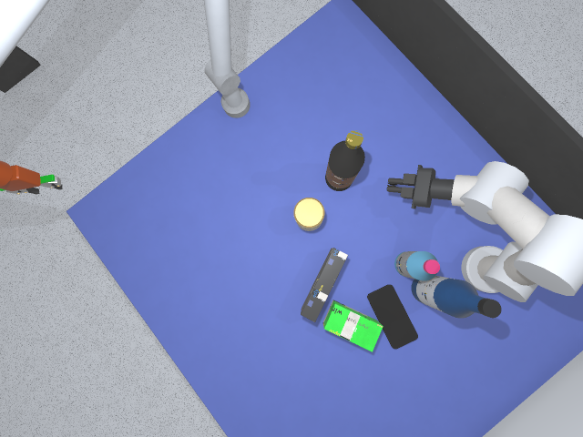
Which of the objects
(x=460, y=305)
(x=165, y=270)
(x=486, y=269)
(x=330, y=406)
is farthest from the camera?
(x=165, y=270)

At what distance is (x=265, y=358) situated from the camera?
83.1 centimetres

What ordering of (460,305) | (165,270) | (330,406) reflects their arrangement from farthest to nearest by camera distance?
(165,270), (330,406), (460,305)

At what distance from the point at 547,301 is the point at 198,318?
90.0 cm

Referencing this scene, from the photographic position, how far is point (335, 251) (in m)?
0.756

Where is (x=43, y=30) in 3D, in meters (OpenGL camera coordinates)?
(-1.465, 1.110, -1.884)

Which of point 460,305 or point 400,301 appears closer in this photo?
point 460,305

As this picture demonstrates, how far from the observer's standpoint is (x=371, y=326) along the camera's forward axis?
2.484 feet

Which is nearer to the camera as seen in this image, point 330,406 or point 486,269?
point 486,269

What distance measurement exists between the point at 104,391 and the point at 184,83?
1694 mm

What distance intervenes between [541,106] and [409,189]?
1.010 feet

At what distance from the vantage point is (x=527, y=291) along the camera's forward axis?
0.654 m

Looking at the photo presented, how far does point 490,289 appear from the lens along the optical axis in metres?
0.786

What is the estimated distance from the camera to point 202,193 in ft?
2.915

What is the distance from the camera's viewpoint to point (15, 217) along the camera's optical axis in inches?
69.55

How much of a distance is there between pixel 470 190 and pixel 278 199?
1.508 ft

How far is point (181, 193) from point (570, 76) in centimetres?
206.5

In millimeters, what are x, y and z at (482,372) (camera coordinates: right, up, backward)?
(478, -387, -799)

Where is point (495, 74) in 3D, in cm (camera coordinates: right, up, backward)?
(44.5, 31.6, -69.8)

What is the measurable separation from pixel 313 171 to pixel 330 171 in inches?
5.71

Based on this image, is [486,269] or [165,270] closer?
[486,269]

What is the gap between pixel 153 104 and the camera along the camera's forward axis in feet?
5.889

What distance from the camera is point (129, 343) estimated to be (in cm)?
165.7
